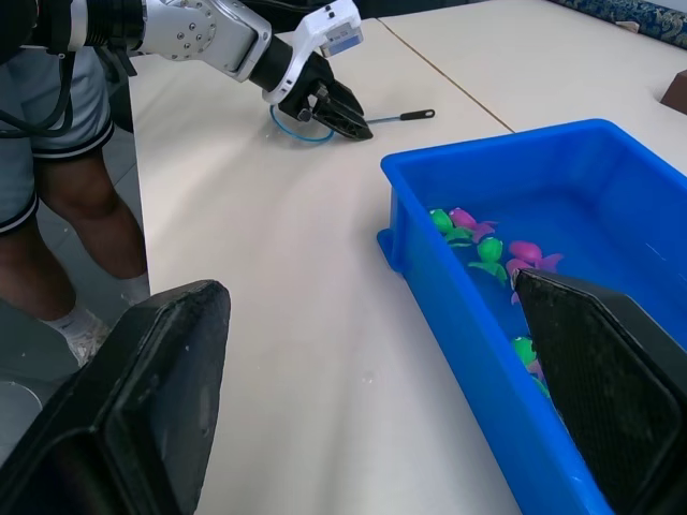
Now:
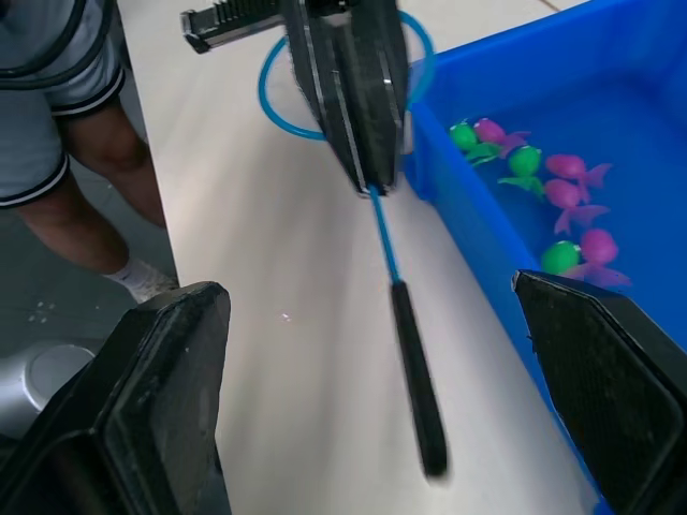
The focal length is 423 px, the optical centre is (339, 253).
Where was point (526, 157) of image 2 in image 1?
[492, 246]
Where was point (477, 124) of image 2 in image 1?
[452, 213]
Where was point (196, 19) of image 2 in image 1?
moved
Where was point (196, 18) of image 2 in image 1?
moved
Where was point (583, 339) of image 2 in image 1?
on the gripper
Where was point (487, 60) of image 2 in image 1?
[462, 161]
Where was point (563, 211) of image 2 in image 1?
hidden
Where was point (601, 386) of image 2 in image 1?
on the gripper
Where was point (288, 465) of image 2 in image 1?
out of view
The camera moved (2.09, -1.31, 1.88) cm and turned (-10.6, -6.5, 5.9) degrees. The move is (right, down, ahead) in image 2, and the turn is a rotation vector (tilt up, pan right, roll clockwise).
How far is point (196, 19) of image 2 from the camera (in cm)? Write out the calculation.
In image 1: it moved, so can't triangulate
Depth by eye: about 15.6 cm
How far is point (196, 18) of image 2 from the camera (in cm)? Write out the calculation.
In image 1: it moved, so can't triangulate
Depth by eye: about 15.6 cm
